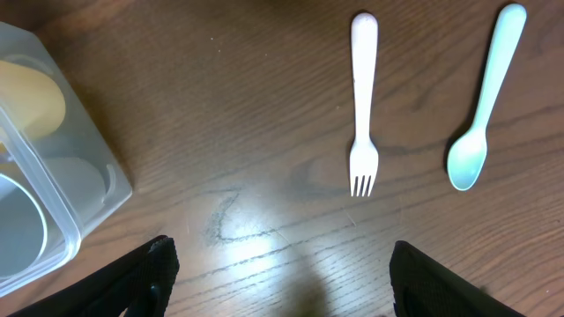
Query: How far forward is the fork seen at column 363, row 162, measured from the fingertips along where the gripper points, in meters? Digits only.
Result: 0.159
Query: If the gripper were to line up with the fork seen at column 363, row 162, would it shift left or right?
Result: right
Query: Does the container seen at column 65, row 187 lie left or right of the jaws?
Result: left
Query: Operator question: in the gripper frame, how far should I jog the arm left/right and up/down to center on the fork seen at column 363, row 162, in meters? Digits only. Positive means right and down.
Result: 0.074, 0.039
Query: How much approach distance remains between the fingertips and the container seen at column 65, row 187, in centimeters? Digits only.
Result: 8.3
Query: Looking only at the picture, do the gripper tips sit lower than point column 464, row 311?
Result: no
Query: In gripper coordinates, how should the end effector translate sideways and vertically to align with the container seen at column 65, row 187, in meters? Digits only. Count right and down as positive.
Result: -0.136, 0.021
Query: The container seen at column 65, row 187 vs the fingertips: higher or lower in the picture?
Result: higher
